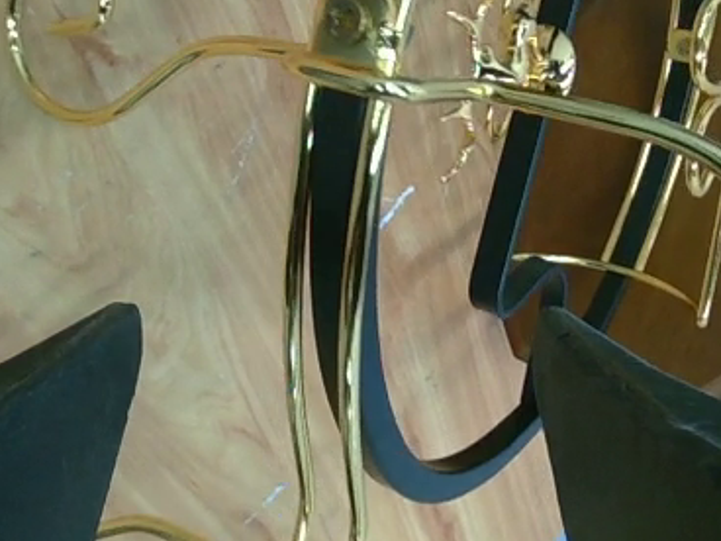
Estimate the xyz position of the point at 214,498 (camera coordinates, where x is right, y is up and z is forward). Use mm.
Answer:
(-62, -96, 329)

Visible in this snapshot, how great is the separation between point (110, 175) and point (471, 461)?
14.9cm

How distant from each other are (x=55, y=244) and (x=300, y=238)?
0.14 m

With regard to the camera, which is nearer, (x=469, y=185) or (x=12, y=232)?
(x=12, y=232)

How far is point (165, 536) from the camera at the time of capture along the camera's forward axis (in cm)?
31.5

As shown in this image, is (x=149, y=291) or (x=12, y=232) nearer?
(x=12, y=232)

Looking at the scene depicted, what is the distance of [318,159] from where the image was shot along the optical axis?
129 mm

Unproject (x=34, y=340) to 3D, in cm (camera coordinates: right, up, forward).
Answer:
(-10.5, -2.2, 24.8)

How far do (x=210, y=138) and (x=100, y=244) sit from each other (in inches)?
2.06

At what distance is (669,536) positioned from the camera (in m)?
0.09

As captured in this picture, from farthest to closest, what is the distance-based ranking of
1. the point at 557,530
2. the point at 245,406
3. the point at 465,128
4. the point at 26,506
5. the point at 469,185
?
the point at 557,530 > the point at 469,185 > the point at 465,128 > the point at 245,406 > the point at 26,506

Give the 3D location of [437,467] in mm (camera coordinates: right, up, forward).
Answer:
(23, -57, 226)

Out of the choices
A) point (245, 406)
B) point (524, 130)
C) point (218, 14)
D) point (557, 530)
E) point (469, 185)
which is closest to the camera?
point (524, 130)

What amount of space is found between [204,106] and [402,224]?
12.3 centimetres

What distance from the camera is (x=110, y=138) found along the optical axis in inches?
9.52

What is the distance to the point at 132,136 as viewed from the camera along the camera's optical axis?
247 millimetres

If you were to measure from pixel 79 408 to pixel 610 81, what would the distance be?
0.32m

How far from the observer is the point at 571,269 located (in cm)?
36.3

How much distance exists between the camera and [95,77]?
0.759 ft

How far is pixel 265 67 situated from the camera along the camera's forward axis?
0.27 meters

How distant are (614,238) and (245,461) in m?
0.19

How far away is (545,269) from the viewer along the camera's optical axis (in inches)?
9.67

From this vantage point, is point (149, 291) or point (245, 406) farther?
point (245, 406)
